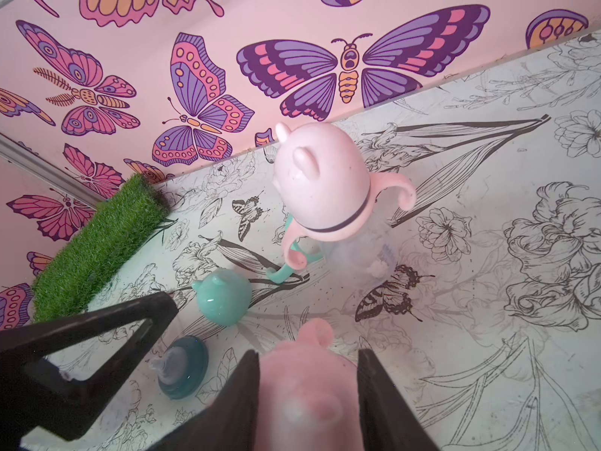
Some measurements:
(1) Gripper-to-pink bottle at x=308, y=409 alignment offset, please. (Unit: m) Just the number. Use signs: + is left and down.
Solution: 0.000, 0.008
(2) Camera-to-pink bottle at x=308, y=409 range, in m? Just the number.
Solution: 0.090
